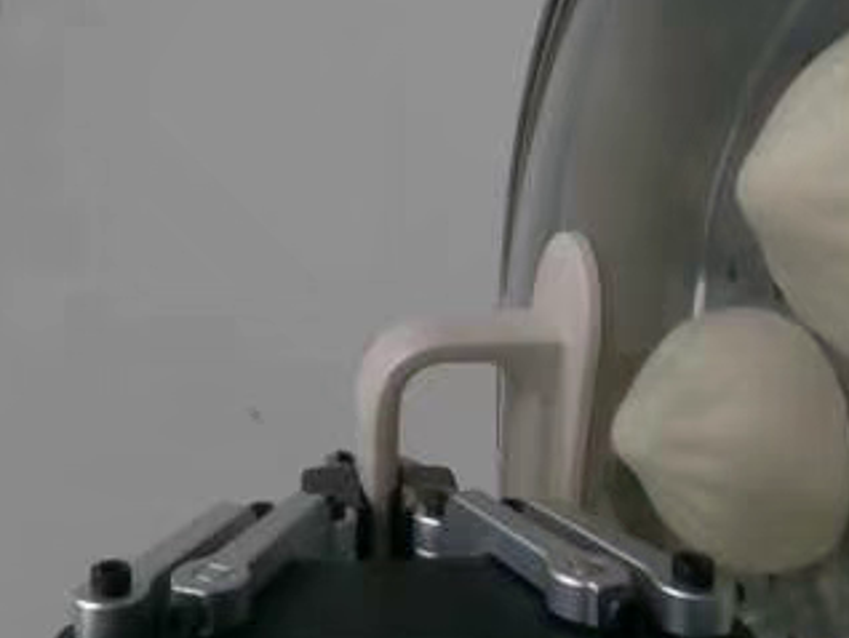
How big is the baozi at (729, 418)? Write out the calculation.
Real span ~ 7.1 cm
Edge pixels: (671, 332), (823, 554)
Apparent span = sqrt((823 - 671)**2 + (554 - 332)**2) = 269 px
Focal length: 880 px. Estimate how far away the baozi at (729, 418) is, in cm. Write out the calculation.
Depth = focal length * real span / apparent span = 880 * 7.1 / 269 = 23.2 cm
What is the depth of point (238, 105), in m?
0.478
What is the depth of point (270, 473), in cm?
51.1
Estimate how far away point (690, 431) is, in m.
0.243
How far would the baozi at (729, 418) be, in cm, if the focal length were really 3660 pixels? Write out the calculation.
Depth = focal length * real span / apparent span = 3660 * 7.1 / 269 = 96.6 cm
